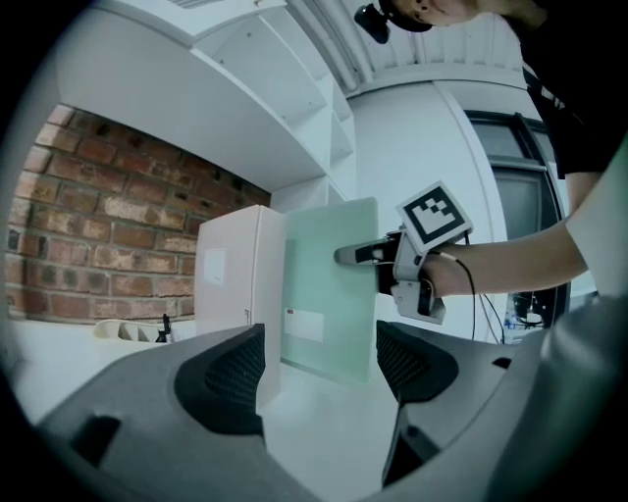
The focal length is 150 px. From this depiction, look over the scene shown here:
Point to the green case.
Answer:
(329, 285)

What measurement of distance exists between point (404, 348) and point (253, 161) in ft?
1.472

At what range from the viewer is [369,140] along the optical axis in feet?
3.022

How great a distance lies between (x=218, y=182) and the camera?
40.1 cm

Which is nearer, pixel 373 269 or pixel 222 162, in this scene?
pixel 373 269

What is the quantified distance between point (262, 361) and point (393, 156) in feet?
3.810

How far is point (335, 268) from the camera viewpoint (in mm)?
237

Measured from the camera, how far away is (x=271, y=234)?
20.3cm

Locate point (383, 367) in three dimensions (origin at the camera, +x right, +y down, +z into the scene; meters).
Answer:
(0.042, 0.074, 0.075)

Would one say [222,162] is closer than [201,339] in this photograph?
No

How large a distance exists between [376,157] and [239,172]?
2.986 ft

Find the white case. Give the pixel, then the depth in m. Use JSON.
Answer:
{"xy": [235, 285], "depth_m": 0.194}

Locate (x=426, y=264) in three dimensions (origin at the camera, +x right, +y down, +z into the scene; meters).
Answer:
(0.127, 0.015, 0.150)

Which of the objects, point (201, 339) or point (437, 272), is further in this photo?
point (437, 272)

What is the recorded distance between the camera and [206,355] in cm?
4.2

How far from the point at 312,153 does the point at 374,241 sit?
0.273 metres

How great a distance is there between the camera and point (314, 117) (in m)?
0.432

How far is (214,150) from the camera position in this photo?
280 millimetres

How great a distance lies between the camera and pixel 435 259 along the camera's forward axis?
0.140m
